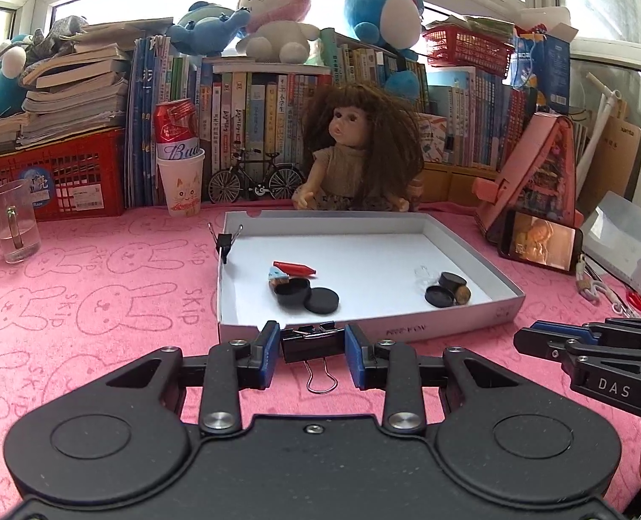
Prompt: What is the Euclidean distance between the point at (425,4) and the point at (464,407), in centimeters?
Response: Straight line: 88.6 cm.

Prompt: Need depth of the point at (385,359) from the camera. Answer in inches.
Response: It's 4.1 in away.

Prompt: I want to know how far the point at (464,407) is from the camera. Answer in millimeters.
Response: That's 62 mm.

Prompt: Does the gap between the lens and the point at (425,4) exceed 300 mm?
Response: yes

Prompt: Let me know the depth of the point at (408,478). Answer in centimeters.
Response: 4.4 cm, roughly.

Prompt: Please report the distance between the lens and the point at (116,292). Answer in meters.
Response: 0.278 m from the camera.

